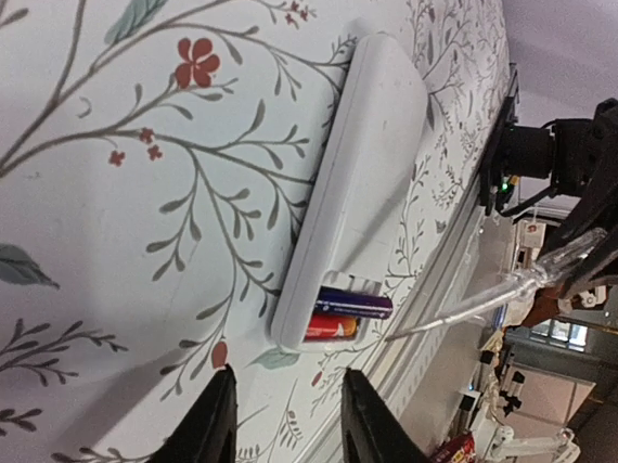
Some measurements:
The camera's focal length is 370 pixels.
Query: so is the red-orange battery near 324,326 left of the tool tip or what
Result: no
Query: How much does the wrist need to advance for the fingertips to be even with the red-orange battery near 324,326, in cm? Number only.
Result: 3.8
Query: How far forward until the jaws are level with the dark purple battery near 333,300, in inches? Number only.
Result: 1.6
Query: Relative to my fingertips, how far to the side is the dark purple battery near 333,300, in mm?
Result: 16 right
